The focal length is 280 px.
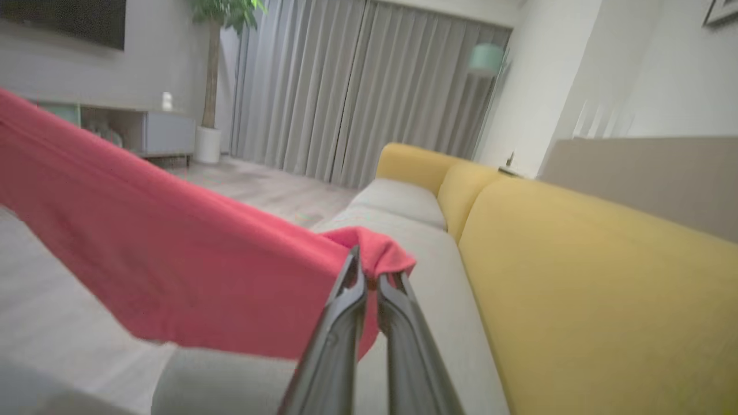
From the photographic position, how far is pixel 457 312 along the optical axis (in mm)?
666

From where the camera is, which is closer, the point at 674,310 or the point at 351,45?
the point at 674,310

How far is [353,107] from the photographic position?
10.687 feet

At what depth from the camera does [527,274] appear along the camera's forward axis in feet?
2.073

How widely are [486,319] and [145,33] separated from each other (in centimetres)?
312.7

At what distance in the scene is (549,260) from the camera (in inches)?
22.38

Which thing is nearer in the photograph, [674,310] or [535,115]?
[674,310]

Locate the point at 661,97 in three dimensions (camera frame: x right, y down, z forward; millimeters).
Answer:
(1172, -534, 1079)

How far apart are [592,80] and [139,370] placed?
2.018m

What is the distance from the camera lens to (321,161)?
136.68 inches

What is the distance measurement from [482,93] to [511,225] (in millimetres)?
2786

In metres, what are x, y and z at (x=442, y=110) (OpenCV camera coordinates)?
(0.809, -1.333, 3.139)

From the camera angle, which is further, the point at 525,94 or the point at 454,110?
the point at 454,110

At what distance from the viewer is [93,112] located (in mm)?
1942

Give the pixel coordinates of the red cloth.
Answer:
(145, 241)

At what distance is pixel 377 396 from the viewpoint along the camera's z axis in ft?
1.325

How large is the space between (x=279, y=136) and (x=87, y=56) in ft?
6.017

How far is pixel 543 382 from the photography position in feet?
1.507
